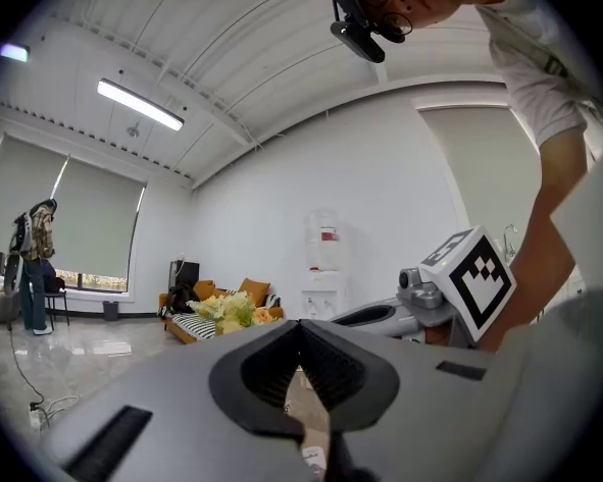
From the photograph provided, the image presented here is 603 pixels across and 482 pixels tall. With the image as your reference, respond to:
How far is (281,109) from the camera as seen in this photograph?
166.7 centimetres

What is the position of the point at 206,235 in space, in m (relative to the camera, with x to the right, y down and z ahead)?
(-1.668, -0.090, 2.446)

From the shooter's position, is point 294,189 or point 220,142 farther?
point 220,142

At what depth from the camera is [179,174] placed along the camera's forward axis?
8.930 feet

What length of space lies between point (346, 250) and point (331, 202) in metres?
0.476

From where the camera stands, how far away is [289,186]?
1.701 meters

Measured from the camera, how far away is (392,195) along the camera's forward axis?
1142 mm

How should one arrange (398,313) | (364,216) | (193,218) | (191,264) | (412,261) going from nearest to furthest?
(398,313) < (412,261) < (364,216) < (191,264) < (193,218)

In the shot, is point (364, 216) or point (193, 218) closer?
point (364, 216)

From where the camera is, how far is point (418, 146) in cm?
107.2

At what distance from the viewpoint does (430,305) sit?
9.9 centimetres

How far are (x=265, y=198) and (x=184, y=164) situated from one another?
2.257 m

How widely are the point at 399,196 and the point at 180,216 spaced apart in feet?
12.521

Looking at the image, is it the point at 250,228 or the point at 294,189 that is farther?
the point at 250,228

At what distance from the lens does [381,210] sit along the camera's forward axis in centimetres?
116.9

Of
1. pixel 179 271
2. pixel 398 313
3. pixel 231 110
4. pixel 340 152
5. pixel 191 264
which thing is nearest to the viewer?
pixel 398 313

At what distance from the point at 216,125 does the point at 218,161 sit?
935 millimetres

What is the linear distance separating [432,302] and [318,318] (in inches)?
38.92

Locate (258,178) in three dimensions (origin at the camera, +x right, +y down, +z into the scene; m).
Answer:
(-0.595, -0.872, 2.016)

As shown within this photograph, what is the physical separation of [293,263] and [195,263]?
2007 mm

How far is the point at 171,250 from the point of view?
8.413 ft

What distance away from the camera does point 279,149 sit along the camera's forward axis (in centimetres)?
193.9

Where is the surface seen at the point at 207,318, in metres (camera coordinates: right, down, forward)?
(-0.225, 0.188, 0.312)
